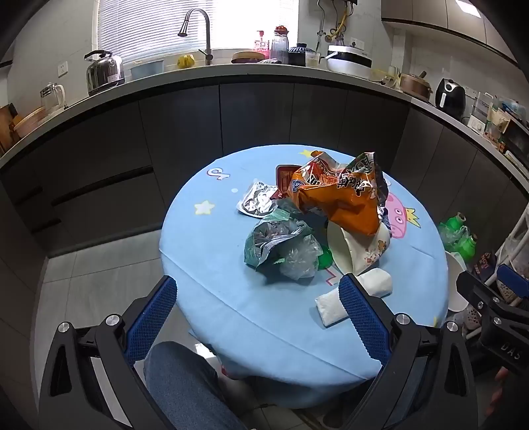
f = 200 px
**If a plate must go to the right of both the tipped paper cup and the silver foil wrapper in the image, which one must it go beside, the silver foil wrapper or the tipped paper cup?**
the tipped paper cup

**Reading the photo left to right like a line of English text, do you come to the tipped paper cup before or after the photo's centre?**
after

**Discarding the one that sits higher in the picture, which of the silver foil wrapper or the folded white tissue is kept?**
the folded white tissue

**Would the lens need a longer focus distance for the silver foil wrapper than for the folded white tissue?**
yes

